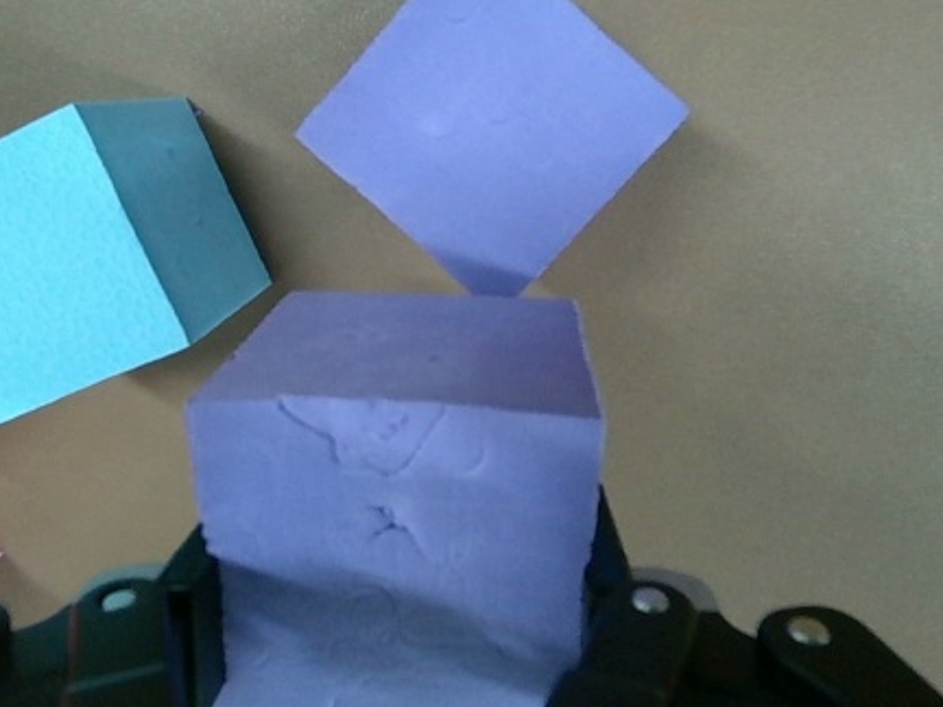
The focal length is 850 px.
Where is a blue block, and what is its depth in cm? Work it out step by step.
Position in the image: (77, 249)
Edges: (13, 131), (126, 370)
Apparent size = √((126 − 13)² + (370 − 131)²) = 264 px
Real size ≈ 5.9 cm
Distance = focal length × real size / apparent size = 850 × 5.9 / 264 = 19.0 cm
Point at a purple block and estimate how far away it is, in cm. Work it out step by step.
Position in the image: (398, 450)
Edges: (204, 519), (592, 519)
Apparent size = 592 − 204 = 388 px
Real size ≈ 5.7 cm
Distance = focal length × real size / apparent size = 850 × 5.7 / 388 = 12.5 cm
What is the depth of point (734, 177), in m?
0.236
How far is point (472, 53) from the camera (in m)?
0.176
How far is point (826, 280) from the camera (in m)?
0.240
